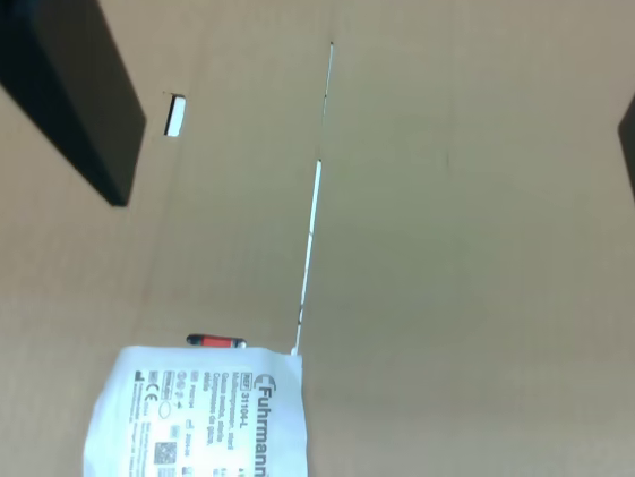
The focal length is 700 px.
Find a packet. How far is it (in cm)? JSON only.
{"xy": [197, 414], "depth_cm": 28.8}
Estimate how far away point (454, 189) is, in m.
0.385
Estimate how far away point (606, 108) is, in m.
0.424
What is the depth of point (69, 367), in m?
0.318
